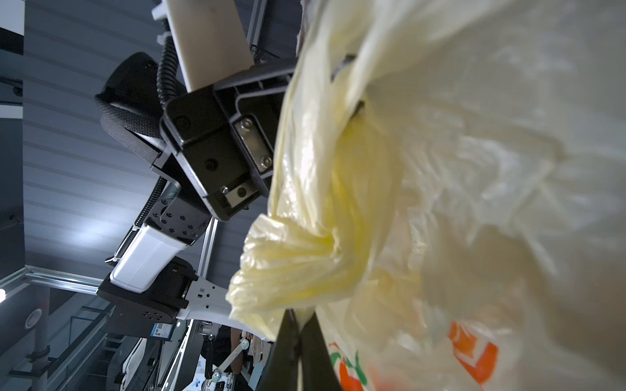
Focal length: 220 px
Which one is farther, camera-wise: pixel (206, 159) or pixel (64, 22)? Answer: pixel (64, 22)
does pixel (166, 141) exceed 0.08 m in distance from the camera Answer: yes
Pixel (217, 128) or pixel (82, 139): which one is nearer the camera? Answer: pixel (217, 128)
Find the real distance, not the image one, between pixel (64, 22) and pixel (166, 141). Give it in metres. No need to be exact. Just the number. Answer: 0.80
